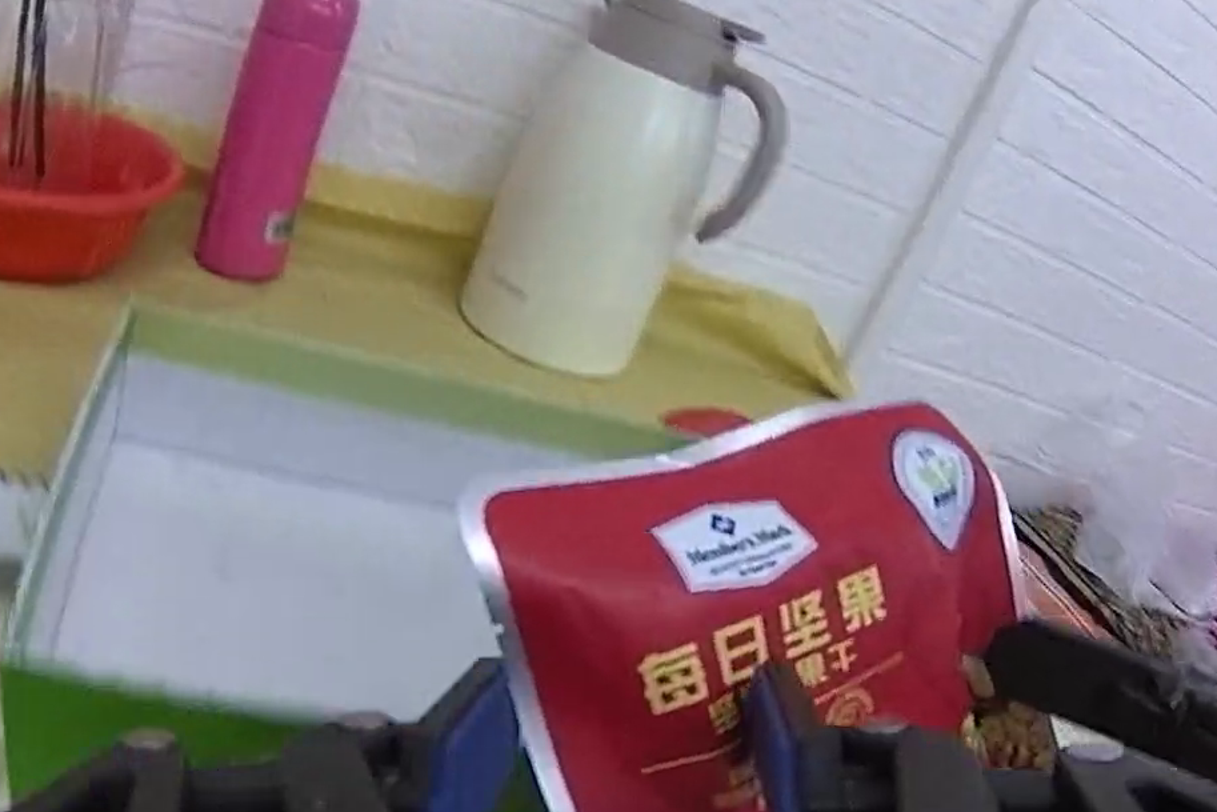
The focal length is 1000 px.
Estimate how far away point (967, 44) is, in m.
0.78
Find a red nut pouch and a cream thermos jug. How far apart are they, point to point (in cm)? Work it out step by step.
Red nut pouch: pixel (832, 542), depth ≈ 16.8 cm
Cream thermos jug: pixel (609, 175), depth ≈ 61.4 cm
Gap across the image ≈ 20.0 cm
Depth gap = 61.4 − 16.8 = 44.6 cm
Total distance = √(gap across the image² + depth gap²) = √(20.0² + 44.6²) = 48.9 cm
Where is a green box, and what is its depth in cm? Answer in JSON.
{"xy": [239, 566], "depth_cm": 36.0}
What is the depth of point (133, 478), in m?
0.37
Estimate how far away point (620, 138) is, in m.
0.61
